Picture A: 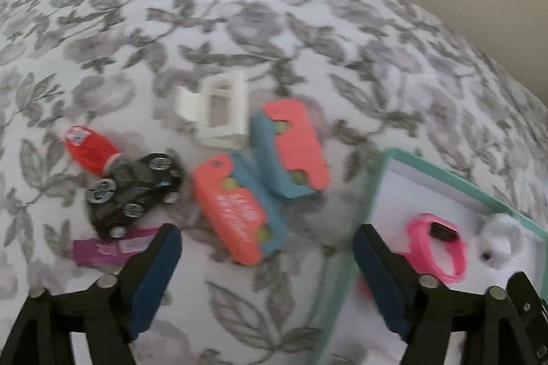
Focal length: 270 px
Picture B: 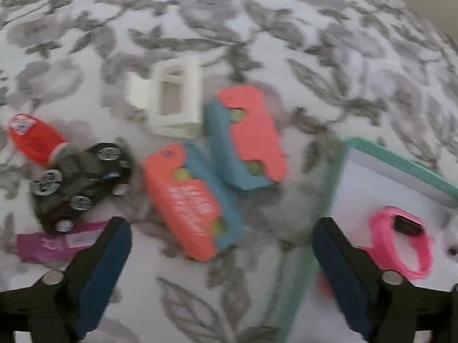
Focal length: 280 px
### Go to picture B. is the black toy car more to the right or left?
left

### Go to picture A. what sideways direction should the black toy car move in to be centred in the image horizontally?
right

